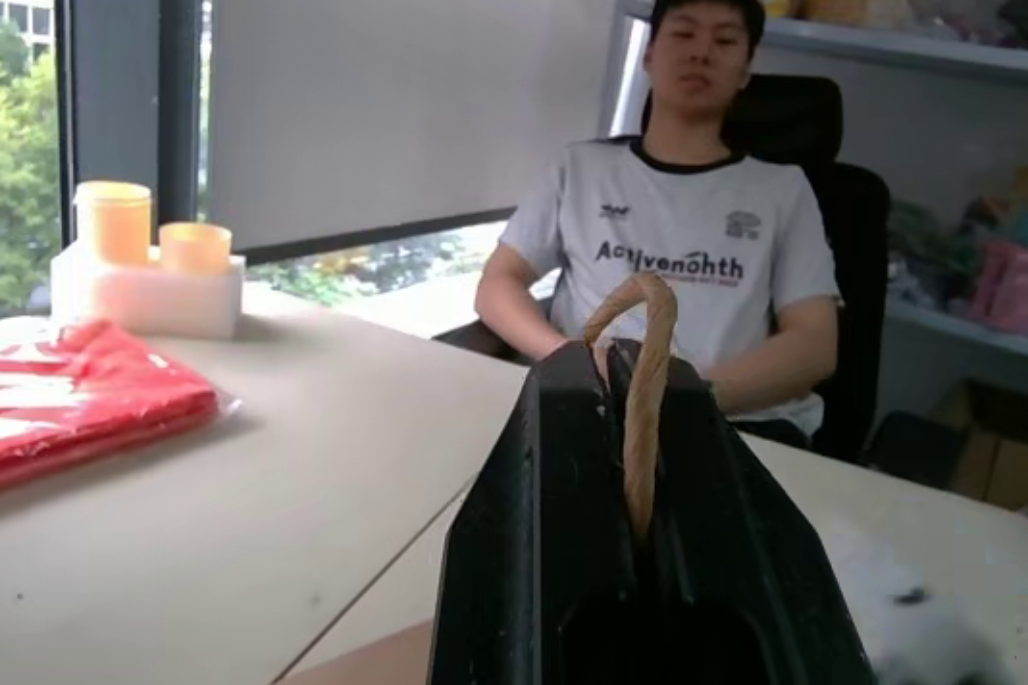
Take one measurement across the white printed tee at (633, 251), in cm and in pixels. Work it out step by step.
Real size ~ 48.4 cm
Opposite edges: (504, 232), (833, 281)
Apparent size = sqrt((833 - 504)**2 + (281 - 232)**2) = 333 px
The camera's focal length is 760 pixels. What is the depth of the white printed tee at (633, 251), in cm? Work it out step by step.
Distance = focal length * real size / apparent size = 760 * 48.4 / 333 = 110.5 cm
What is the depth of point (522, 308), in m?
1.065
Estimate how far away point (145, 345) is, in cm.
58.1
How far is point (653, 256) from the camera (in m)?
1.075
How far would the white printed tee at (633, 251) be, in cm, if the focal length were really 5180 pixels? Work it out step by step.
Distance = focal length * real size / apparent size = 5180 * 48.4 / 333 = 752.9 cm
